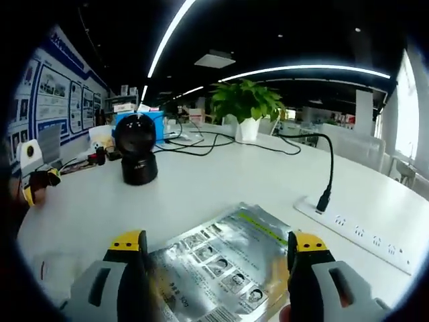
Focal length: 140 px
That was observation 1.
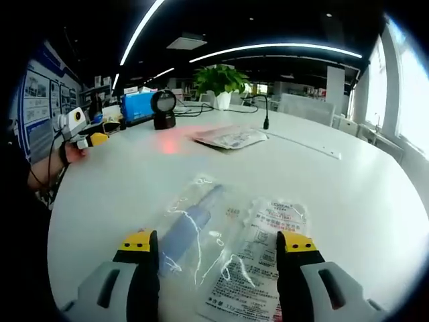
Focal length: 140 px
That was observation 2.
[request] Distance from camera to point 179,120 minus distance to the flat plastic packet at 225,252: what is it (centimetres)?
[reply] 46.2 cm
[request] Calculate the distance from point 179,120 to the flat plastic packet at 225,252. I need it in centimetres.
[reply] 56.6 cm
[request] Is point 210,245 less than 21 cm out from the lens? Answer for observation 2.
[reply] yes
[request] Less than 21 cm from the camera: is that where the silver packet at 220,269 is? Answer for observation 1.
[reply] yes
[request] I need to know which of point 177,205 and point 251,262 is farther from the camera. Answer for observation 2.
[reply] point 177,205
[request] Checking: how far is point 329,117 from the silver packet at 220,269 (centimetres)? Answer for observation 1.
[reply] 583.9 cm
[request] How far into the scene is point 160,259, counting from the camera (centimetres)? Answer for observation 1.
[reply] 10.8 cm
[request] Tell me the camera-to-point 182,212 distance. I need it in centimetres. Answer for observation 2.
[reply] 14.6 cm
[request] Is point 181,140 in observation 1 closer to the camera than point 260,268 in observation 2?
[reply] no
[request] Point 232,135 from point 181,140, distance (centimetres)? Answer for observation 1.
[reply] 27.1 cm
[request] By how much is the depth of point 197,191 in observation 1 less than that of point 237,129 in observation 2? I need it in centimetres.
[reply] 13.9 cm
